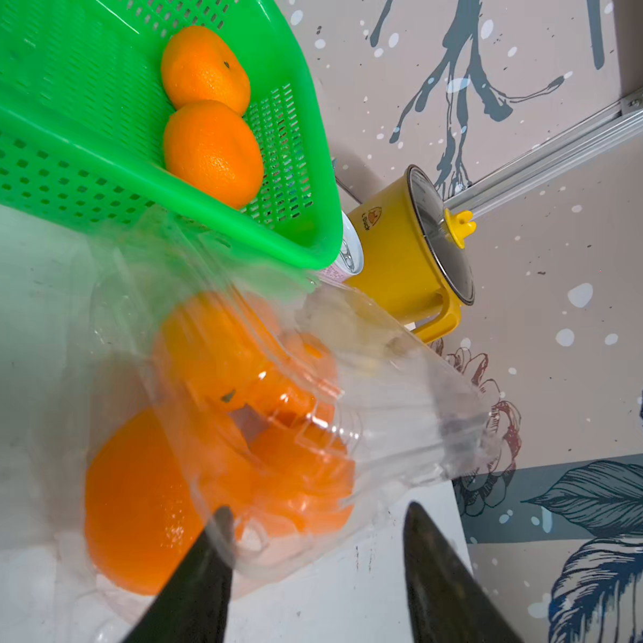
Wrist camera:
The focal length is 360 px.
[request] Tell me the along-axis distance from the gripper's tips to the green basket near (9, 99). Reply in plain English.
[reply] The fingertips would draw level with the green basket near (9, 99) after a forward move of 7.3 centimetres.
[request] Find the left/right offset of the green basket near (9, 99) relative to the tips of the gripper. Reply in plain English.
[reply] For the fingers to line up with the green basket near (9, 99), the hand should shift 10.1 centimetres to the left.
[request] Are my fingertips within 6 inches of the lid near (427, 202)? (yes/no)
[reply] no
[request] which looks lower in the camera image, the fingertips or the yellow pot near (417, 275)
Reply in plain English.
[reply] In the camera image, the fingertips appear lower than the yellow pot near (417, 275).
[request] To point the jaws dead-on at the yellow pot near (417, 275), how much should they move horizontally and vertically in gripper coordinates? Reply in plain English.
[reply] In the end effector's frame, pointing the fingers straight at the yellow pot near (417, 275) calls for a shift of 10.8 centimetres to the right and 5.2 centimetres down.
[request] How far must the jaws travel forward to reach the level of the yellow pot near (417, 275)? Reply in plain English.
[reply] In the gripper's forward direction, the gap from the tips to the yellow pot near (417, 275) measures 30.1 centimetres.
